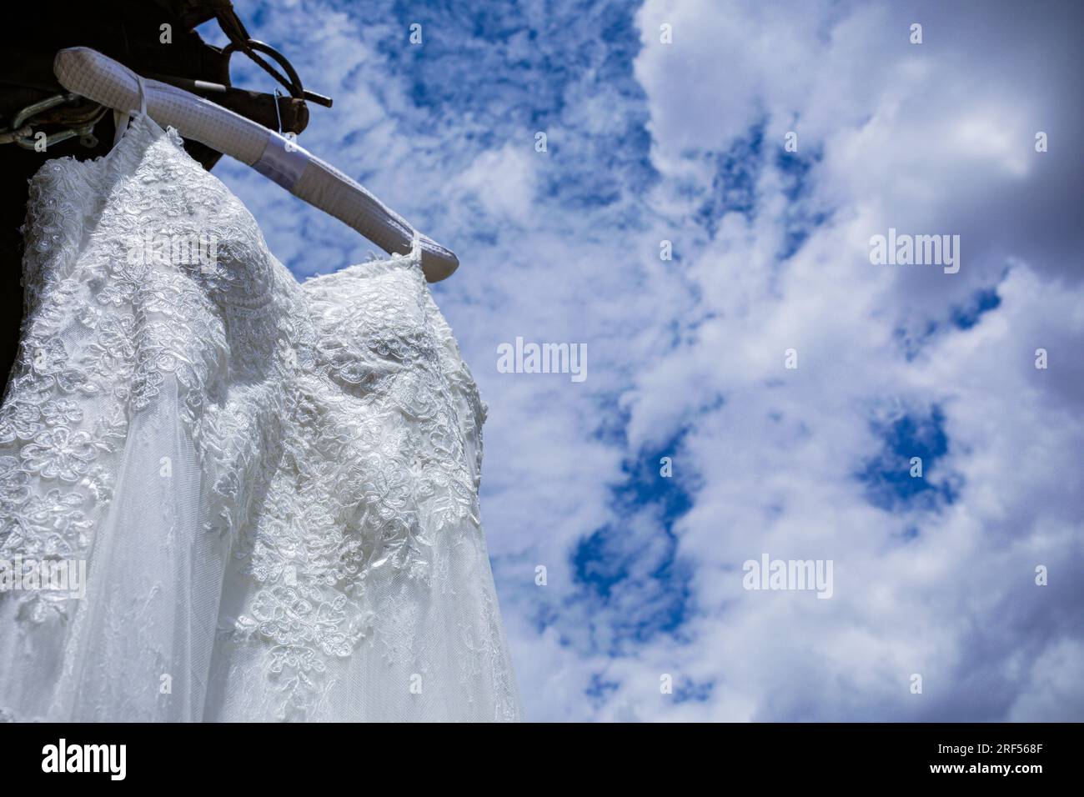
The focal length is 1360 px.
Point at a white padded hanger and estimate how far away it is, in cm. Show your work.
Location: (248, 151)
Edges: (57, 53), (456, 262)
Span in pixels = √((456 − 57)² + (262 − 53)²) = 450 px
True span ≈ 38.1 cm
Distance from the camera = focal length × true span / span in pixels = 1360 × 38.1 / 450 = 115.1 cm
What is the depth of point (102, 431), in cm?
85.4
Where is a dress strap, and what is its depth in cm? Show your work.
Location: (127, 114)
Edges: (112, 144), (142, 76)
Span in pixels = √((142 − 112)² + (144 − 76)²) = 74 px
True span ≈ 5.6 cm
Distance from the camera = focal length × true span / span in pixels = 1360 × 5.6 / 74 = 102.9 cm
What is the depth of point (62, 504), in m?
0.824
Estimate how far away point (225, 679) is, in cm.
88.6
